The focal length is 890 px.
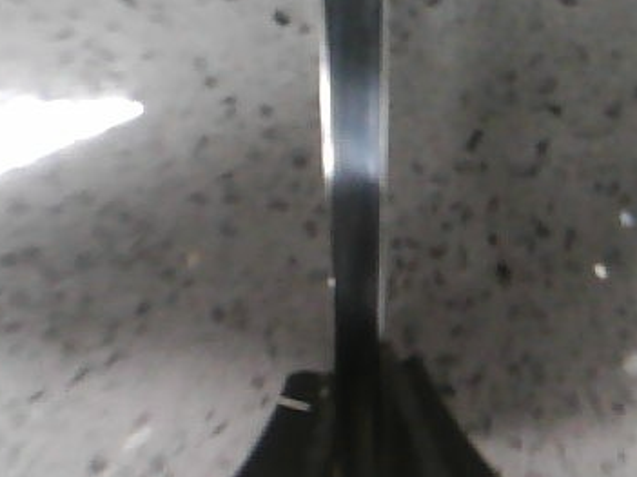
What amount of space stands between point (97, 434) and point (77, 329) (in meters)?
0.017

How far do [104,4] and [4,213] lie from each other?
0.031 metres

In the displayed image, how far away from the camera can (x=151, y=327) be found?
128 millimetres

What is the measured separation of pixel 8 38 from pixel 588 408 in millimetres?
100

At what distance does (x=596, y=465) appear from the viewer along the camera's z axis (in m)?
0.144

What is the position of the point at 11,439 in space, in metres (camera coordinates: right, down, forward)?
(-0.044, 0.029, 0.133)

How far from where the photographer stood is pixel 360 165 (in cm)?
12.1

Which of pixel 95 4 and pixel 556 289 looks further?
pixel 556 289

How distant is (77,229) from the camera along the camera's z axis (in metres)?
0.122

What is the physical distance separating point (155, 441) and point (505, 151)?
0.066m

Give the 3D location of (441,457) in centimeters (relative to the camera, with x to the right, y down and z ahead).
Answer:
(1.2, 2.2, 9.0)

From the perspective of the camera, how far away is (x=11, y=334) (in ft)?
0.415

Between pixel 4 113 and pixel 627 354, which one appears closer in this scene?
pixel 4 113

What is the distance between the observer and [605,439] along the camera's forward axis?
14.2 centimetres

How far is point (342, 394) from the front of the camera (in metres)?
0.129

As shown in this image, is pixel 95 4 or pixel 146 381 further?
pixel 146 381

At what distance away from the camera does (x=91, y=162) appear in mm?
118

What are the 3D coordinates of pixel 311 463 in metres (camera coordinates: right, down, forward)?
(-0.001, 0.022, 0.090)

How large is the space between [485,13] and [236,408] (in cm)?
6.7

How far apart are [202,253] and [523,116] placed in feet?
0.158

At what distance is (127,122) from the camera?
0.383 feet
